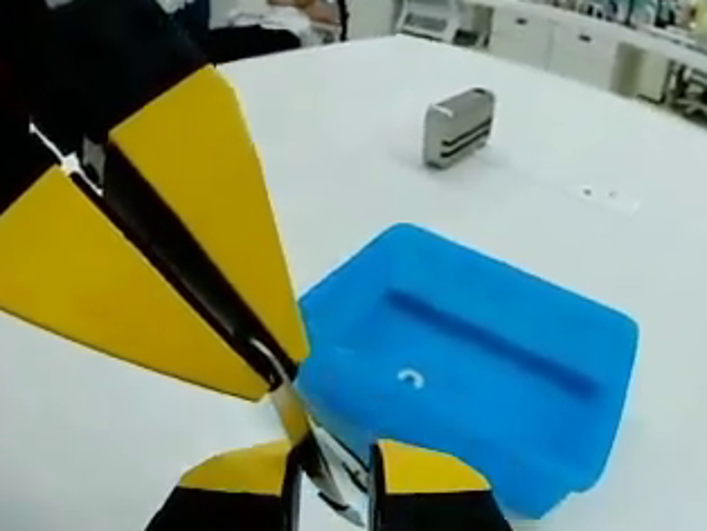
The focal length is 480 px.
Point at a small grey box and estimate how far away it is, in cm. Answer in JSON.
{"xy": [455, 122], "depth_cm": 48.1}
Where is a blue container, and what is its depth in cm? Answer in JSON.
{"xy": [451, 352], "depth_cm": 27.5}
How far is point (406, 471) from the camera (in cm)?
8.3
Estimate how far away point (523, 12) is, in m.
2.275
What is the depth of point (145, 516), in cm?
17.6
